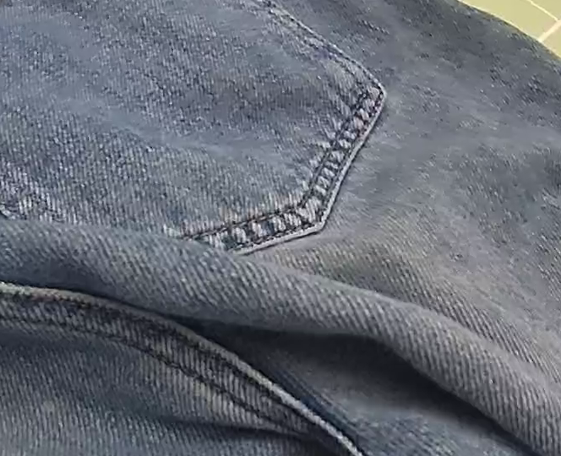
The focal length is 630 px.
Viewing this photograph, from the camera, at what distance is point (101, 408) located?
0.424 feet

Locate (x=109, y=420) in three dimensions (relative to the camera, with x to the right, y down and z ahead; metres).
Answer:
(-0.037, 0.041, 0.129)

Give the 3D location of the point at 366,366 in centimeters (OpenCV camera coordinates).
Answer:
(1.8, 2.8, 12.8)

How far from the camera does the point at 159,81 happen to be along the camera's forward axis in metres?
0.177

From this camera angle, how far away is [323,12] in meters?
0.212

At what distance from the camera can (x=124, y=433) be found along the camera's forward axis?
0.128m

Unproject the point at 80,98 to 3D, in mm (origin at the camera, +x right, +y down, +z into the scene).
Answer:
(-54, -38, 167)

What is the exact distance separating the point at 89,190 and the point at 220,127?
0.137 feet

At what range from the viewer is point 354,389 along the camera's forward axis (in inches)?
4.95

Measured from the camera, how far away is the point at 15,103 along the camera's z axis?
0.161 m

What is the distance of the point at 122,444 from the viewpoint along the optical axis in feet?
0.415

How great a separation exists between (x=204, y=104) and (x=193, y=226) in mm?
44

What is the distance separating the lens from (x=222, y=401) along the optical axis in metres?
0.129

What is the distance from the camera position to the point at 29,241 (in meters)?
0.123
